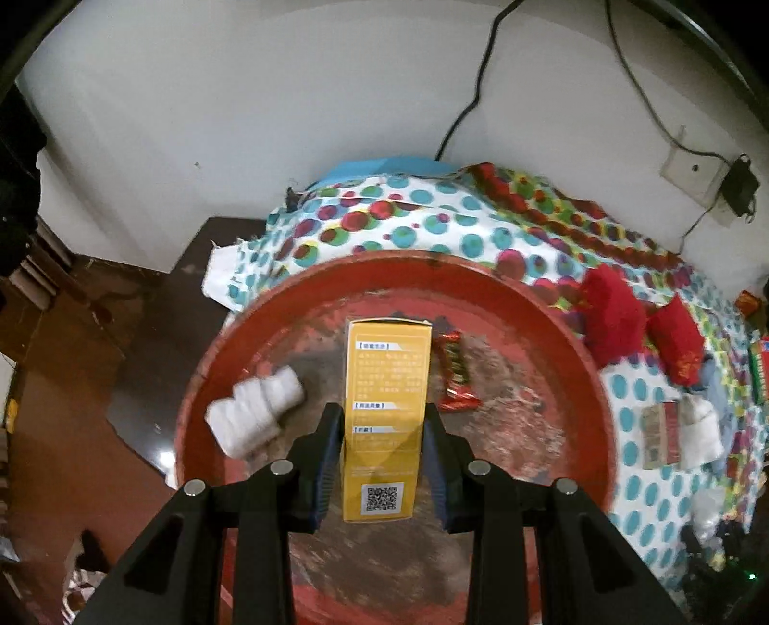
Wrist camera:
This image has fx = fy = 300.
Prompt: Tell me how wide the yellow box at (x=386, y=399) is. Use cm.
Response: It's about 3.0 cm across.

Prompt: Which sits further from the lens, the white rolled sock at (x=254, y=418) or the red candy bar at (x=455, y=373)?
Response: The red candy bar, it's more distant.

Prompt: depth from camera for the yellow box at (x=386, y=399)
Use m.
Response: Around 0.107 m.

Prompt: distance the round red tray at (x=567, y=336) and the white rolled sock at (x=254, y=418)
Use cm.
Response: About 23.3 cm, straight-line.

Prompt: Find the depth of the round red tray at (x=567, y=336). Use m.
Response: Around 0.192 m.

